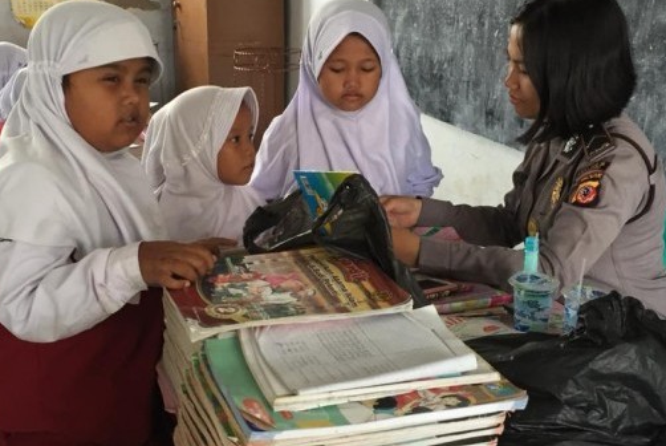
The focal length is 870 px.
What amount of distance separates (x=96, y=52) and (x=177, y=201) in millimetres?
608

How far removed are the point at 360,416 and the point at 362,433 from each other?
0.08ft

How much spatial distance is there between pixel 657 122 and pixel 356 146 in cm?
75

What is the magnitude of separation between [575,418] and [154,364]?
769 millimetres

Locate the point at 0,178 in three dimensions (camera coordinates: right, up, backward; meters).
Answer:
(-0.53, 0.07, -1.36)

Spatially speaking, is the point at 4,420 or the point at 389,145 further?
the point at 389,145

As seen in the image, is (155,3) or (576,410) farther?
(155,3)

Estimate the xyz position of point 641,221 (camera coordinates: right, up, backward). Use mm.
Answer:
(561, 3, -1617)

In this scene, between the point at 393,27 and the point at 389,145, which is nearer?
the point at 389,145

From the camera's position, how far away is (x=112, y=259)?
127 centimetres

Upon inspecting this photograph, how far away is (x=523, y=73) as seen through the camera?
5.57 feet

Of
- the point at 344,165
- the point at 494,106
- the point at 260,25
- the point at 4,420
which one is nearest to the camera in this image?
the point at 4,420

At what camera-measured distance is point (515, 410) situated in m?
1.03

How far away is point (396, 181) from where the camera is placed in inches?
94.5

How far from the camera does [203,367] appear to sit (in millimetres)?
999

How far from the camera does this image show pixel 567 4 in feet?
5.30

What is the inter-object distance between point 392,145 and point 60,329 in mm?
1289

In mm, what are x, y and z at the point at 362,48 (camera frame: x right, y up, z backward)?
(75, 444, -2234)

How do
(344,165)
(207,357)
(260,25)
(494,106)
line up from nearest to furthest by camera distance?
(207,357) < (344,165) < (494,106) < (260,25)

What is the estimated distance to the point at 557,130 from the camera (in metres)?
1.72

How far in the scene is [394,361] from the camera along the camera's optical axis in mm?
979

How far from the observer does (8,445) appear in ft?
4.76

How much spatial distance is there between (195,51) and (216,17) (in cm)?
38
